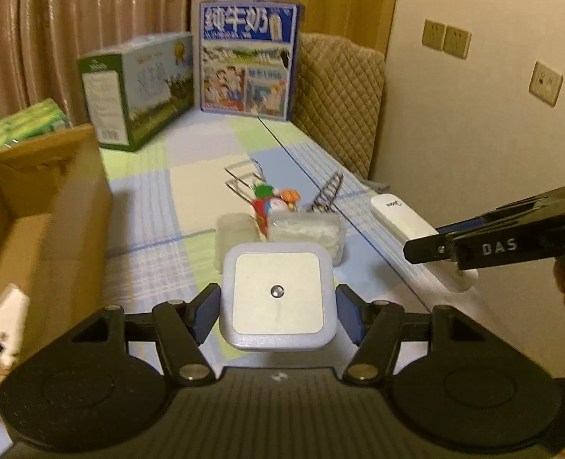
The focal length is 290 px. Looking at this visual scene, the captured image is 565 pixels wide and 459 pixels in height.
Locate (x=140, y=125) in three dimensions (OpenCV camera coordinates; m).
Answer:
(-0.275, -0.200, 0.485)

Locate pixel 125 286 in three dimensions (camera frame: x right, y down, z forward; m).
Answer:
(-0.176, 0.066, 0.287)

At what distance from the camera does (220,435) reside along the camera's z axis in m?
0.042

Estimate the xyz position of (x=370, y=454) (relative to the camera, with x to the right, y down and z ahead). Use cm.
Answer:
(1.5, 3.9, 3.7)

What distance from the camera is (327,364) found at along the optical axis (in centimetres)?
24.2

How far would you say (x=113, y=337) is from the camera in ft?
0.226

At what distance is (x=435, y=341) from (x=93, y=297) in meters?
0.293

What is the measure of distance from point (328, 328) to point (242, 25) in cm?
61.6

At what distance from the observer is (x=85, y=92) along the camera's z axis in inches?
16.37

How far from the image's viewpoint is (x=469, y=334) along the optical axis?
7.3 cm

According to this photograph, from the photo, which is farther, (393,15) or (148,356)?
(393,15)

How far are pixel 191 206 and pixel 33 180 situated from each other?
260mm

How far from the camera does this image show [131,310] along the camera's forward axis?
0.267m

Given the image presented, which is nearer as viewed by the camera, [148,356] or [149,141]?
[148,356]

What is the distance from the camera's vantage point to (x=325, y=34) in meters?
0.674

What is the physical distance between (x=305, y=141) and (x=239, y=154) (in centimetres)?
14.6

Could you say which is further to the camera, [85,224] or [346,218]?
[346,218]

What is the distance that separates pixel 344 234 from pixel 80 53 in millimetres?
1523

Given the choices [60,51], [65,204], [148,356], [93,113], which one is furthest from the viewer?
[60,51]

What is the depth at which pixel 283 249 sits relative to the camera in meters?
0.161

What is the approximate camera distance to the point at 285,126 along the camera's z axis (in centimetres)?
62.0

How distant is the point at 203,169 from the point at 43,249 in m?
0.339

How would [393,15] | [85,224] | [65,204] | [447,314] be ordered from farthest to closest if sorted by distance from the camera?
[393,15]
[85,224]
[65,204]
[447,314]
